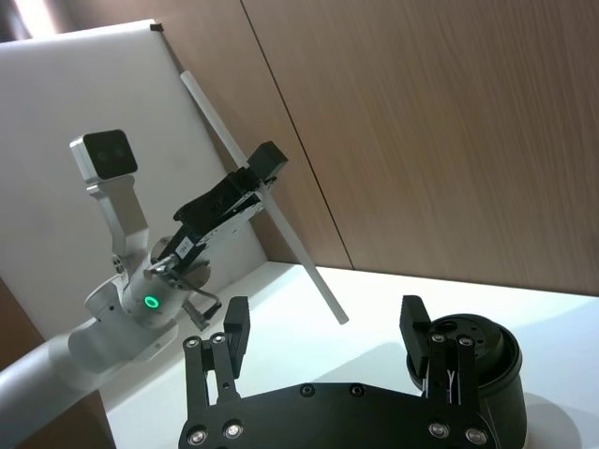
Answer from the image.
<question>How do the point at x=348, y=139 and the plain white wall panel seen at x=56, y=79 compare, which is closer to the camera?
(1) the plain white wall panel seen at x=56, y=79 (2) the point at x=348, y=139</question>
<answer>2</answer>
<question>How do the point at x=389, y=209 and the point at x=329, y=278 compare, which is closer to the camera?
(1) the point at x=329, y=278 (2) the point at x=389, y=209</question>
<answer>2</answer>
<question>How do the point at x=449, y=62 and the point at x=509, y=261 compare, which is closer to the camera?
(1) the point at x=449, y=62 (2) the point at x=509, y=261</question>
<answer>1</answer>
